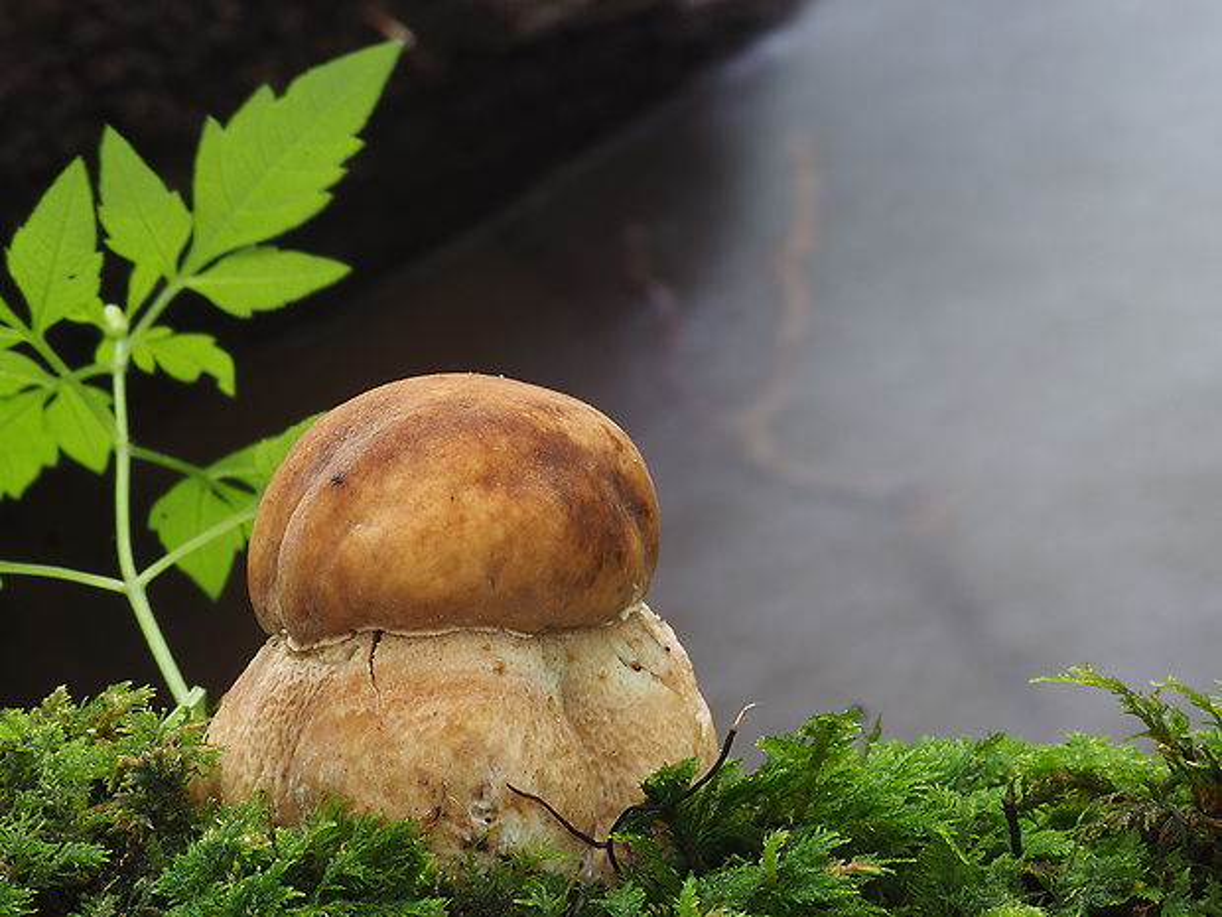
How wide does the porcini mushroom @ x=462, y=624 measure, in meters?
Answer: 0.076 m
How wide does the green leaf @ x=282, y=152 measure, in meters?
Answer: 0.024 m
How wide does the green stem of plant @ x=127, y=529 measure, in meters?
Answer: 0.003 m
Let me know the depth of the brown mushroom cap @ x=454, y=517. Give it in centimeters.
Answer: 24.7 cm
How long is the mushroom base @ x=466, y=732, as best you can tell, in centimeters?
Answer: 7.9 cm
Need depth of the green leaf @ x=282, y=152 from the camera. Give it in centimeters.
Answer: 31.0 cm
